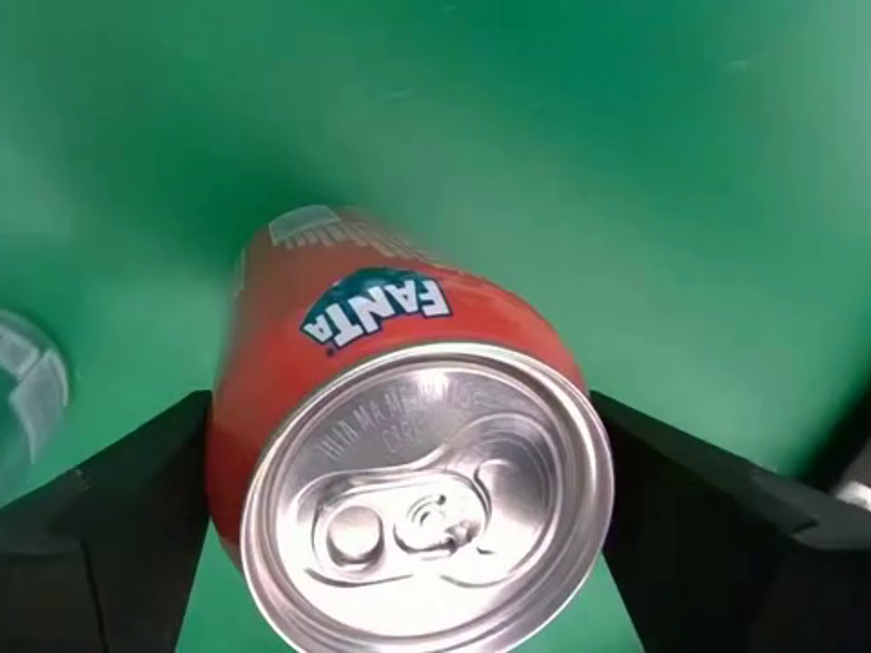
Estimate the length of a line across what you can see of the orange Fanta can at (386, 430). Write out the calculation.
Real span ≈ 5.6 cm
Opposite edges: (209, 430), (605, 430)
Apparent span = 605 − 209 = 396 px
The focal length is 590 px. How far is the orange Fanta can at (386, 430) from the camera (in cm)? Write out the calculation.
Distance from the camera = focal length × real span / apparent span = 590 × 5.6 / 396 = 8.3 cm
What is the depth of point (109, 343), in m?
0.209
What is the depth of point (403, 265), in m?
0.096
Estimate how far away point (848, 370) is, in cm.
28.0
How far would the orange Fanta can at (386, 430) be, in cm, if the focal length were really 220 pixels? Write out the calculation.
Distance from the camera = focal length × real span / apparent span = 220 × 5.6 / 396 = 3.1 cm
